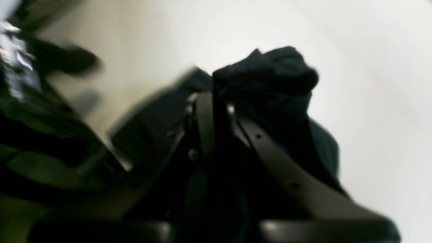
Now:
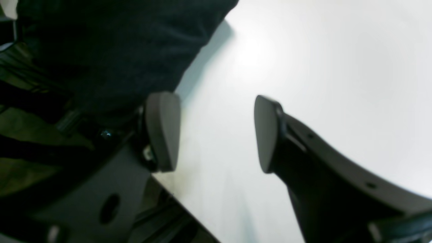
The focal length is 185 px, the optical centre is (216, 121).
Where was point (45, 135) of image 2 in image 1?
[62, 177]
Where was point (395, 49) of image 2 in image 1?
[398, 145]
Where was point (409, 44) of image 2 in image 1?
[409, 140]
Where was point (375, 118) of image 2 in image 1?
[388, 208]
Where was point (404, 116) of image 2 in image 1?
[413, 206]
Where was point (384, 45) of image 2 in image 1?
[388, 140]
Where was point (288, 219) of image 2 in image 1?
out of view
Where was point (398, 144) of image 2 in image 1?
[412, 233]
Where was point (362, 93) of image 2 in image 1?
[375, 184]
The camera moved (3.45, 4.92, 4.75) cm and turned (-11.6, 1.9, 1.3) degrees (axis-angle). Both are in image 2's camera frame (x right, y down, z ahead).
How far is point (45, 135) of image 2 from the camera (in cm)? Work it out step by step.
Match in image 1: (62, 177)
Lens distortion: small
With the camera's turn undone = (62, 177) rotated by (11.6, -1.9, -1.3) degrees = (59, 142)
Disparity in x = 59 - 45 = 14 px
Pixels from centre = 59 - 216 = -157 px
Depth = (focal length * move right - pixels from centre * move ahead) / disparity = (185 * 3.45 - (-157) * 4.75) / 14 = (638.25 - (-745.75)) / 14 = 1384 / 14 = 98.9 cm
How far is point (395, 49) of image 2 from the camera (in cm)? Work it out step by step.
Match in image 1: (398, 145)
Lens distortion: small
With the camera's turn undone = (398, 145) rotated by (11.6, -1.9, -1.3) degrees = (386, 103)
Disparity in y = 103 - 49 = 54 px
Pixels from centre = 103 - 121 = -18 px
Depth = (focal length * move down - pixels from centre * move ahead) / disparity = (185 * 4.92 - (-18) * 4.75) / 54 = (910.2 - (-85.5)) / 54 = 995.7 / 54 = 18.4 cm
